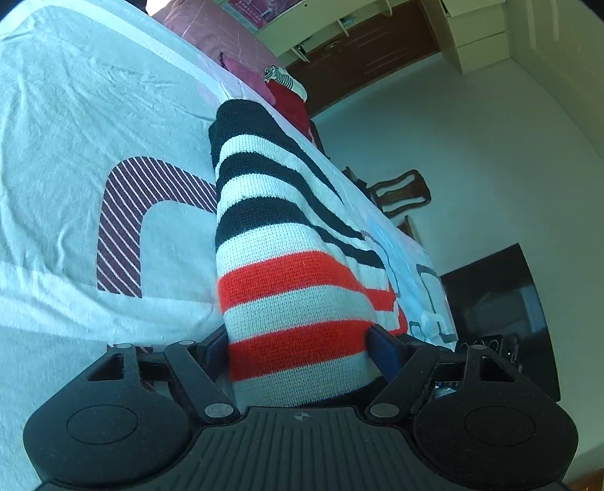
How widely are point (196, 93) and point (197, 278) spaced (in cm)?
17.6

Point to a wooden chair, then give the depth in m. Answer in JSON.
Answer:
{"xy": [399, 192], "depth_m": 2.518}

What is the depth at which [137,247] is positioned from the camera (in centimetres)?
12.6

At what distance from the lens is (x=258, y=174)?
6.40 inches

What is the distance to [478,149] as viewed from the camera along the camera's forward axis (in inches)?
84.18

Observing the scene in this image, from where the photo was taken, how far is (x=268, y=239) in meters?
0.145

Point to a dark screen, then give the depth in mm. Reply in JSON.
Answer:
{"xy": [498, 313], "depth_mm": 1697}

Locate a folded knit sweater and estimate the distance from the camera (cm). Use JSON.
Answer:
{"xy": [279, 241], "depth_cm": 14.4}

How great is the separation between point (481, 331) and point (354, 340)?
6.995ft

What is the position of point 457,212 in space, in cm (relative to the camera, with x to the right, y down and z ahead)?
(137.1, -43.1, 220.2)

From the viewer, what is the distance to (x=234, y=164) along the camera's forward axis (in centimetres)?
16.5

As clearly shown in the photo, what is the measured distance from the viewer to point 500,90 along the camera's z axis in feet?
6.582

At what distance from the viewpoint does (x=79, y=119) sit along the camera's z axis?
0.353ft

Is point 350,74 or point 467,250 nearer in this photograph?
point 467,250

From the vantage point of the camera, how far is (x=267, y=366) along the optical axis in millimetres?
117

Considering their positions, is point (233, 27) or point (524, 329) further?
point (524, 329)

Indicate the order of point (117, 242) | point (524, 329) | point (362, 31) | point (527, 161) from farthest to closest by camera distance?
point (362, 31)
point (527, 161)
point (524, 329)
point (117, 242)

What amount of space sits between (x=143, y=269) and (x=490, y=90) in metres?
3.379

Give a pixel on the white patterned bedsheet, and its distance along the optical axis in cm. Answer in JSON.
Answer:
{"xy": [94, 113], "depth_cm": 11.7}

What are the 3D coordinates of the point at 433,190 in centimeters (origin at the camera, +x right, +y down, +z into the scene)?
(122.5, -65.5, 236.5)

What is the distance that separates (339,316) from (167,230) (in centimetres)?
10.4
